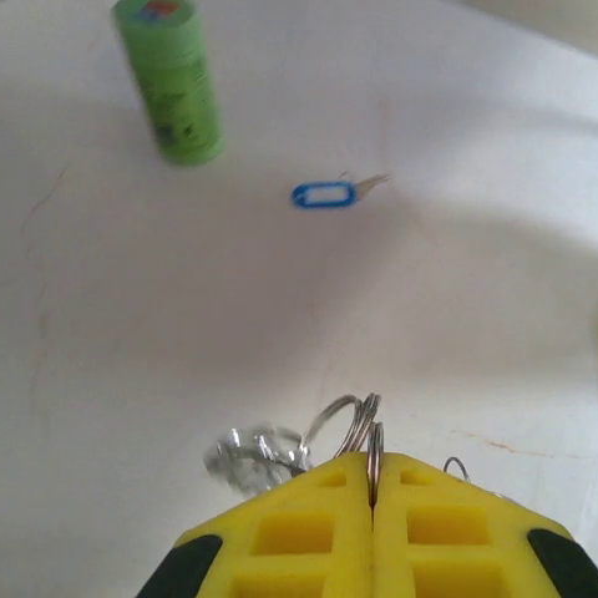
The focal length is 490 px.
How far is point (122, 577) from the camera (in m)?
0.23
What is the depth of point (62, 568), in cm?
23.5
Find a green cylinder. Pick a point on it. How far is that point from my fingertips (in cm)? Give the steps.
Where the fingertips would meet: at (375, 480), depth ≈ 9.4 cm
Green cylinder: at (160, 30), depth ≈ 29.1 cm
Forward = object depth - fingertip depth = 29.1 - 9.4 = 19.7 cm
Right of the fingertips ≈ -12.6 cm
Down from the fingertips ≈ -19.6 cm
Distance = √(forward² + right² + down²) = √(19.7² + (-12.6)² + (-19.6)²) = 30.5 cm
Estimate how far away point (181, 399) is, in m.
0.28
